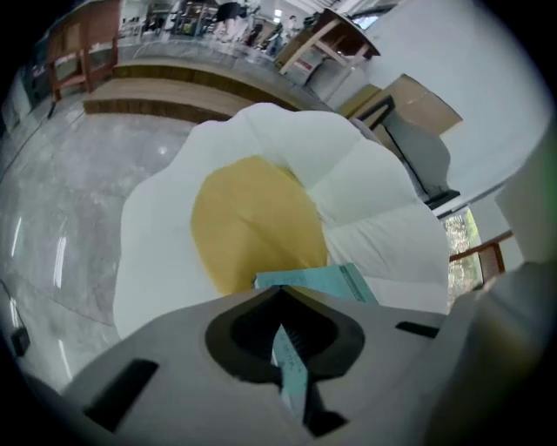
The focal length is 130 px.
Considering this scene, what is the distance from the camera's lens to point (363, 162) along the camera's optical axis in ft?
1.085

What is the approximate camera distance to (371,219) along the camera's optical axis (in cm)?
33.1

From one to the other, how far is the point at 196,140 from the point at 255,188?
0.221 meters

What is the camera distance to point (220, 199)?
0.834 ft

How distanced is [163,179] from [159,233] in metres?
0.143

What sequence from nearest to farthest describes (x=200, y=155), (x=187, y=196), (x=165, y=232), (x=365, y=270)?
(x=165, y=232) < (x=187, y=196) < (x=200, y=155) < (x=365, y=270)

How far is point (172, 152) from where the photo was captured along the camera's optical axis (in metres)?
0.438

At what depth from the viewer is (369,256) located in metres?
0.322

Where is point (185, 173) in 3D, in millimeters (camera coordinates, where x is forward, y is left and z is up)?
(264, 221, 116)

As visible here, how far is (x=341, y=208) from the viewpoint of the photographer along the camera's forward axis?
376 mm

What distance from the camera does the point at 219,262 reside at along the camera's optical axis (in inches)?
8.40

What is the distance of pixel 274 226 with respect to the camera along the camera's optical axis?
0.279 meters

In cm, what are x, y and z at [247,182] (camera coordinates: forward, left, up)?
(29.5, 7.3, 9.4)

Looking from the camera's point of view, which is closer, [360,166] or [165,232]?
[165,232]

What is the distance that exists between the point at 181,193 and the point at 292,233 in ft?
0.868

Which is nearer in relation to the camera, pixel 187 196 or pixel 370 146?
pixel 187 196

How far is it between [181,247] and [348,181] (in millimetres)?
446

